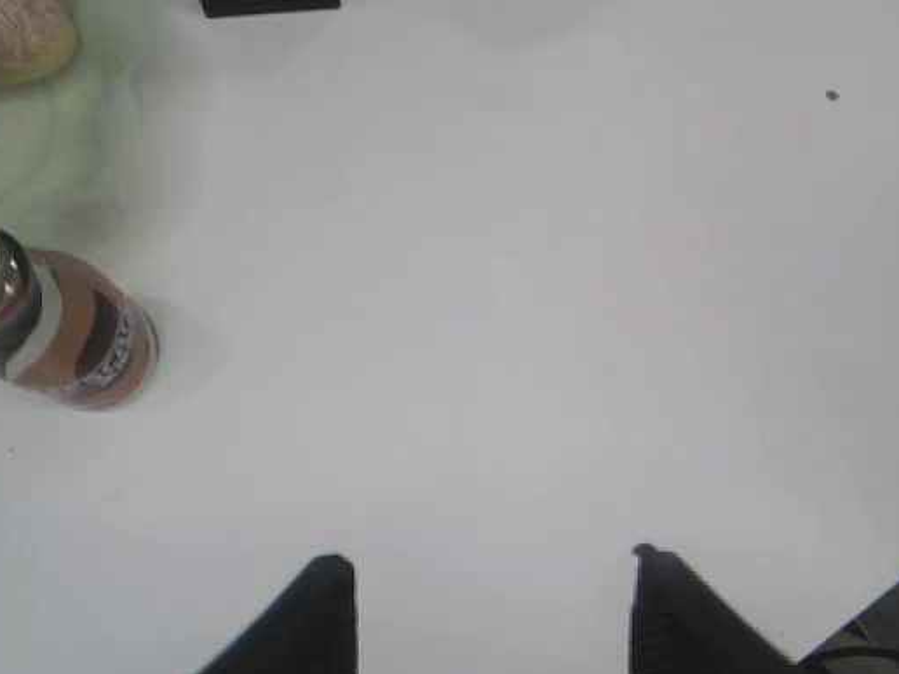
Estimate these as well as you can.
- For the next grasp on the coffee, shift left or shift right?
- Left.
- How far ahead of your fingertips is the coffee, counting only the way the gripper faces?
- ~203 mm.
